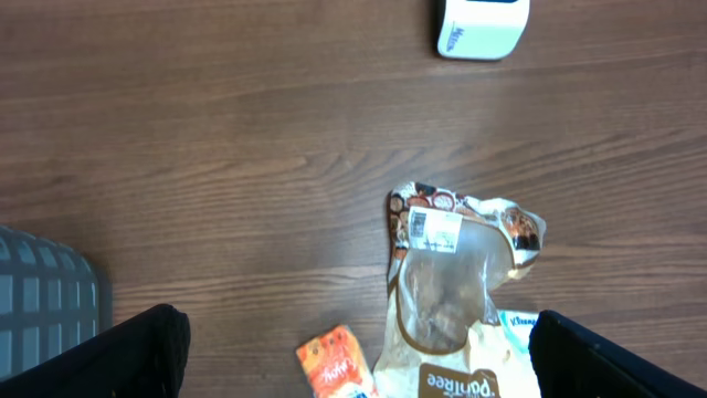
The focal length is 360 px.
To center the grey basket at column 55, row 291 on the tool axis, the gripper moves 21.9 cm left and 10.2 cm down.
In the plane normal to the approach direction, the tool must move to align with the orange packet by 2.0 cm left and 19.8 cm down.
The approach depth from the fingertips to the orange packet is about 15.4 cm.
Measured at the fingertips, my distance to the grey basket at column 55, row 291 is 27.6 cm.
